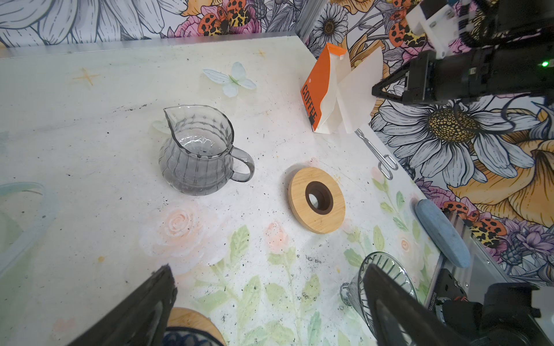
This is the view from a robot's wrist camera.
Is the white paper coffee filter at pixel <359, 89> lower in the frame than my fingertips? No
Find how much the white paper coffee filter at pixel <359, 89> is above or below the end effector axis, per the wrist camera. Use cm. Up by 4.1 centimeters
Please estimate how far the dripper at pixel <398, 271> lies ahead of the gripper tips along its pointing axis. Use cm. 13.4 centimeters
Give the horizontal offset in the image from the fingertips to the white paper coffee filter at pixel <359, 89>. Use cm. Right by 18.6 centimeters
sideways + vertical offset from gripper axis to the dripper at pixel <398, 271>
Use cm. Right by 19.8 centimeters, down by 17.9 centimeters
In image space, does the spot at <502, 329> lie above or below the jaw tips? Below
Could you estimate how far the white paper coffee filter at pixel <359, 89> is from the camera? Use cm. 39.4 centimeters
